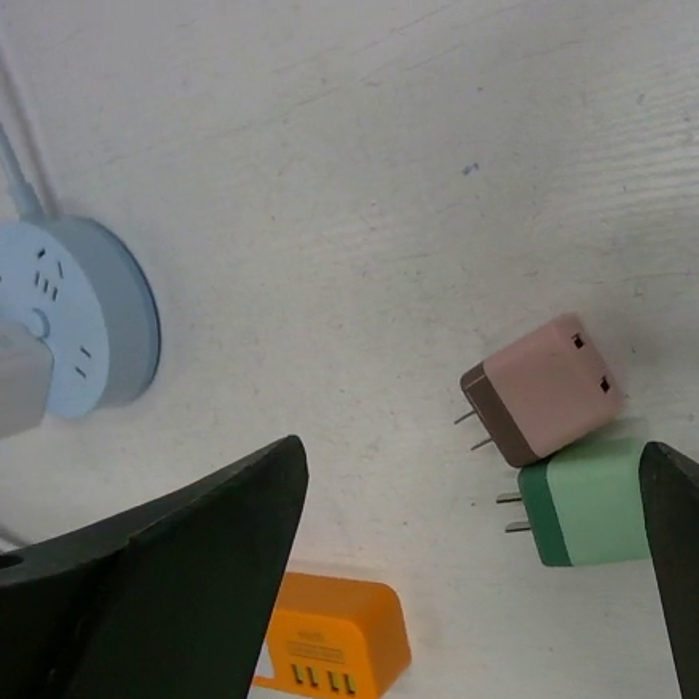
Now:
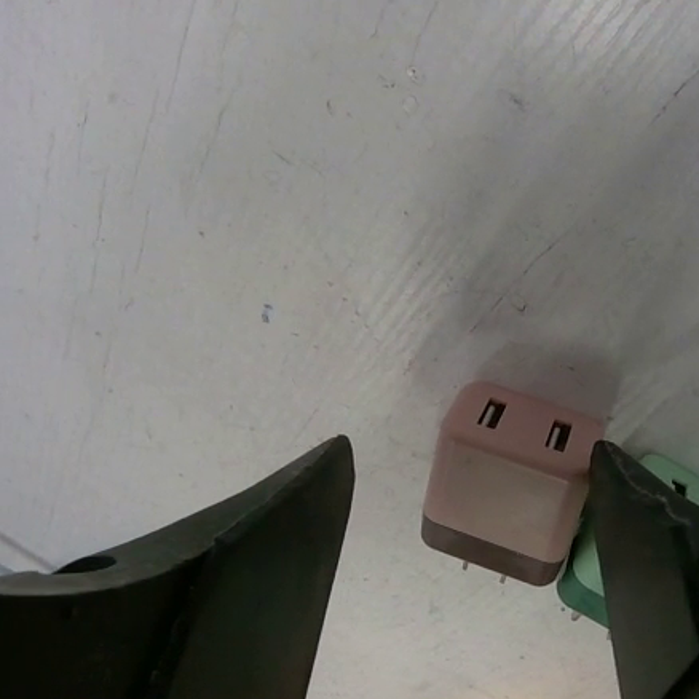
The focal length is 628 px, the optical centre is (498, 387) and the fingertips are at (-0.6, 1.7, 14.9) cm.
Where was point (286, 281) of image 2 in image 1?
[506, 162]
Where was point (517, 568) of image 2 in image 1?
[509, 446]
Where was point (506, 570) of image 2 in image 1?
[501, 441]
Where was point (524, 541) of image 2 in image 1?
[537, 430]
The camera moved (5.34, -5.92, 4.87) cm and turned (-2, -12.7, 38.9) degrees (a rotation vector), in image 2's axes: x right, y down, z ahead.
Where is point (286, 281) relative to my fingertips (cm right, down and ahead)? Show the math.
Match in image 1: (506, 162)
Lens distortion: small
With the camera's turn undone = (506, 162) rotated by (2, 12.7, -38.9) degrees = (483, 138)
Disparity in x = 483 - 286 = 197 px
Pixels from centre = 483 - 498 = -15 px
Depth = (focal length * move right - pixels from centre * move ahead) / disparity = (628 * 5.34 - (-15) * 4.87) / 197 = (3353.52 - (-73.05)) / 197 = 3426.57 / 197 = 17.4 cm
Right of the camera = (x - centre x) * depth / focal length = (286 - 498) * 17.4 / 628 = -5.9 cm
Down from the camera = (y - centre y) * depth / focal length = (281 - 387) * 17.4 / 628 = -2.9 cm
Offset = (right, down, depth) - fingertips = (-5.9, -2.9, 17.4) - (-0.6, 1.7, 14.9) = (-5.3, -4.6, 2.5) cm
Between the fingers? no
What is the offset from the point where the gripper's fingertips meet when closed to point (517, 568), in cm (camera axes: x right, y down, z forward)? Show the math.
Match in image 1: (509, 446)
Lens distortion: small
With the camera's turn undone = (509, 446) rotated by (2, 12.7, -38.9) degrees = (669, 360)
Disparity in y = 360 - 568 = -208 px
Pixels from centre = 360 - 387 = -27 px
Depth = (focal length * move down - pixels from centre * move ahead) / disparity = (628 * (-5.92) - (-27) * 4.87) / (-208) = (-3717.76 - (-131.49)) / (-208) = -3586.27 / (-208) = 17.2 cm
Right of the camera = (x - centre x) * depth / focal length = (517 - 498) * 17.2 / 628 = 0.5 cm
Down from the camera = (y - centre y) * depth / focal length = (568 - 387) * 17.2 / 628 = 5.0 cm
Offset = (right, down, depth) - fingertips = (0.5, 5.0, 17.2) - (-0.6, 1.7, 14.9) = (1.1, 3.3, 2.3) cm
Between the fingers? no
